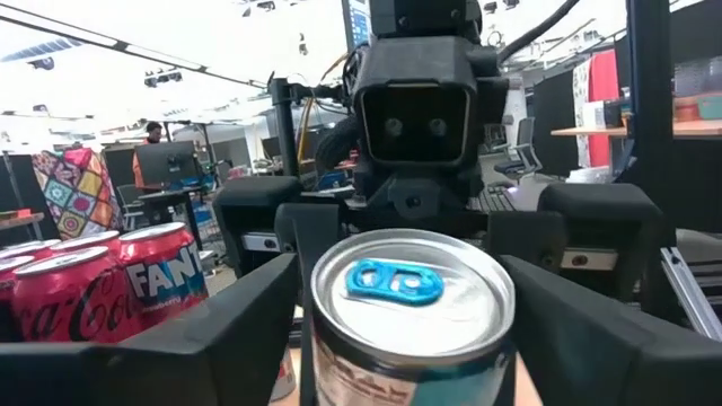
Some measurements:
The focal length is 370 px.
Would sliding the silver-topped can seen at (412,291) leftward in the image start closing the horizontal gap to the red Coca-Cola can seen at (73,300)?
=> yes
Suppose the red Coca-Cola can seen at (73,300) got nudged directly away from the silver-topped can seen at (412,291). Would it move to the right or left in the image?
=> left
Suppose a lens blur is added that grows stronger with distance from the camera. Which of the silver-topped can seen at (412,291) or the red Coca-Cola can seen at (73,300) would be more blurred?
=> the red Coca-Cola can
